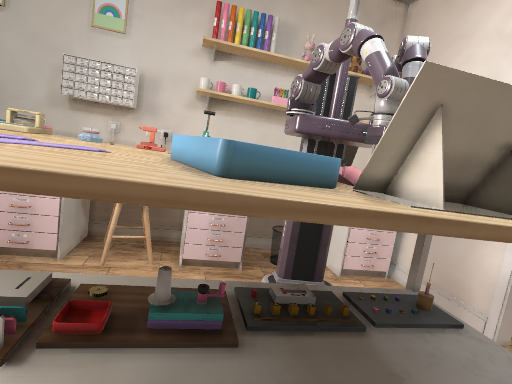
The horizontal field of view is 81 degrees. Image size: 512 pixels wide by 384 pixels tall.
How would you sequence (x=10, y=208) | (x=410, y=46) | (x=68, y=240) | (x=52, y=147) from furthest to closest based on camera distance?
(x=68, y=240) → (x=10, y=208) → (x=410, y=46) → (x=52, y=147)

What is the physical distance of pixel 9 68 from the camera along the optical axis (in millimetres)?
2201

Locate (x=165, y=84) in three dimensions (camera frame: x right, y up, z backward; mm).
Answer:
(-735, 873, -2447)

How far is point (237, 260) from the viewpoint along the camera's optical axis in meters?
2.193

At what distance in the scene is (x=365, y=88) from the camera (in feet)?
9.292

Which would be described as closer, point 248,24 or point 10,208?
point 10,208

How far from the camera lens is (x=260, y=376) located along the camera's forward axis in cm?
57.1

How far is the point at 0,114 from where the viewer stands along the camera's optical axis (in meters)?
2.233

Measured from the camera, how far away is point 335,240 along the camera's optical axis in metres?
2.533

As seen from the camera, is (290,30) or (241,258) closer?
(241,258)

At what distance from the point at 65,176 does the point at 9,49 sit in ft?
8.618

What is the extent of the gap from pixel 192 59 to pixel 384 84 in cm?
203.9

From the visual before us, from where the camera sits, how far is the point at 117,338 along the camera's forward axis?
1.949 feet

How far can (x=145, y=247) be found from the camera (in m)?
2.369

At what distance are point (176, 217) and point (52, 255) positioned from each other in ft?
3.081

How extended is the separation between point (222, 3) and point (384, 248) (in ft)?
7.831

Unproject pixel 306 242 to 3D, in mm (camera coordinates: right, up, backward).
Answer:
(255, -255, -1523)

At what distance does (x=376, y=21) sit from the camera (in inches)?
108.38

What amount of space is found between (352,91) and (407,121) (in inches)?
35.52

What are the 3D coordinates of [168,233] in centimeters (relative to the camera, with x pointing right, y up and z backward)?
(-76.4, -36.2, -263.0)

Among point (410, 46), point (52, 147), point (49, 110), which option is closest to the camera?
point (52, 147)

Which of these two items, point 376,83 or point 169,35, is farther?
point 169,35

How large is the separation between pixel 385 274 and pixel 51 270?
2429 mm
